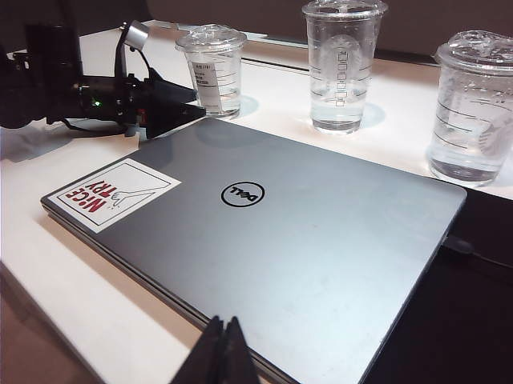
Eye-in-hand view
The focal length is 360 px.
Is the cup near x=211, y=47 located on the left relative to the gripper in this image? Yes.
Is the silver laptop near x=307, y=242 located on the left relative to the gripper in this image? No.
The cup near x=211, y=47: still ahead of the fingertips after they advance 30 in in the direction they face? No.
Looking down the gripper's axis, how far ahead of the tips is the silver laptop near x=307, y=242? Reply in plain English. Along where the gripper points, the separation between its tips and the silver laptop near x=307, y=242 is 6 in.
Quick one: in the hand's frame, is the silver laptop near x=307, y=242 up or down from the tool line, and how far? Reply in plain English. The up/down offset of the silver laptop near x=307, y=242 from the tool axis, in the end effector's frame, is 4 in down.
